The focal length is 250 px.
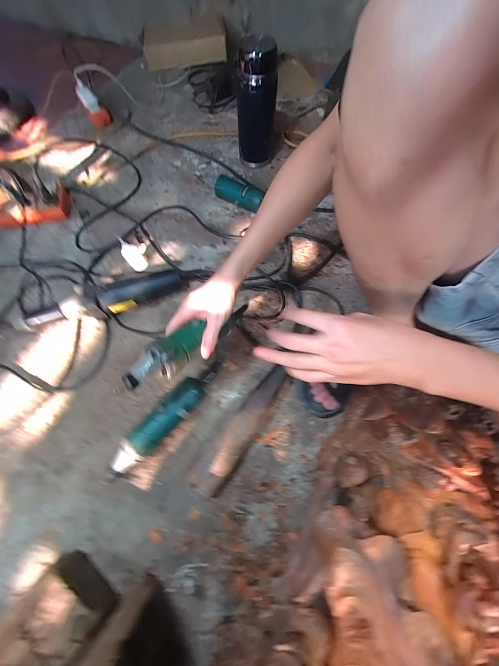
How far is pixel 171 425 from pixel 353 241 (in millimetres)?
385

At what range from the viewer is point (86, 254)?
1.986 ft

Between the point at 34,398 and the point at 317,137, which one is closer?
the point at 317,137

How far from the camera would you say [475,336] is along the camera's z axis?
14.38 inches

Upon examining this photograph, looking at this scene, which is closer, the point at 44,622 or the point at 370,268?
the point at 370,268

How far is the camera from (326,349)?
249mm

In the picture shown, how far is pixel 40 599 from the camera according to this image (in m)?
0.308

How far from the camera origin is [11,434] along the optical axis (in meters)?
0.448

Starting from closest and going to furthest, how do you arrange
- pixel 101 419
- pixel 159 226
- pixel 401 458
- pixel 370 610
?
pixel 370 610, pixel 401 458, pixel 101 419, pixel 159 226

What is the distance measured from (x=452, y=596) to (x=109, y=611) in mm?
397

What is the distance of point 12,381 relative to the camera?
0.481 metres

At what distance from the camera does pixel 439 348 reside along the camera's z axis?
22.6cm

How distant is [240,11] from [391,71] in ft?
5.390

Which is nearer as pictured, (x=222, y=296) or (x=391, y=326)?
(x=391, y=326)

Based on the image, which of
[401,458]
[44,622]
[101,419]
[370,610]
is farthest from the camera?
[101,419]

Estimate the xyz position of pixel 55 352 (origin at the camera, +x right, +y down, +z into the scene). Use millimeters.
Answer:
(-404, 41, 512)

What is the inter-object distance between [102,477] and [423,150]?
567 mm

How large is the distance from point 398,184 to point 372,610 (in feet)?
1.031

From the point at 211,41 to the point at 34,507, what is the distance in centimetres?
152.2

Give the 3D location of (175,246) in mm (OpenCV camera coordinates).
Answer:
(-186, -217, 618)

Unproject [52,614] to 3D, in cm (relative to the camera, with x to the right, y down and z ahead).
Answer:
(-24.3, 34.7, 30.3)

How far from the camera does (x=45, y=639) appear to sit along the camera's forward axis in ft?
0.974

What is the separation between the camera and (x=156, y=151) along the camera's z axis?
0.755 metres
